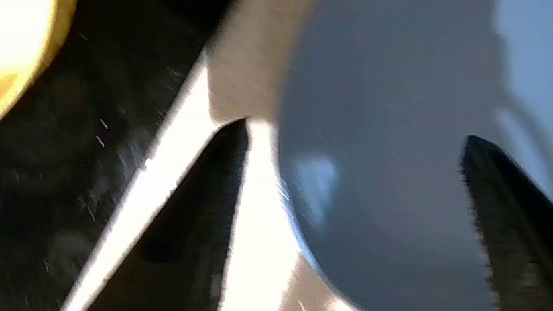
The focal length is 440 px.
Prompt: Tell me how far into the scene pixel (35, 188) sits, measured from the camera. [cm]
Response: 17.3

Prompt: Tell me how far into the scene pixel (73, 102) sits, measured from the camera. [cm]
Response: 16.6

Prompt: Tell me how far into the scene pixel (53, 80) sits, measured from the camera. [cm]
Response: 16.4

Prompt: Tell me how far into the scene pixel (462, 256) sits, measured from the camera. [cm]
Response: 19.3

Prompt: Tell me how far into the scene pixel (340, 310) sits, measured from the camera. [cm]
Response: 19.6

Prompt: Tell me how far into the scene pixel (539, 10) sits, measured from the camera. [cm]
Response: 17.0

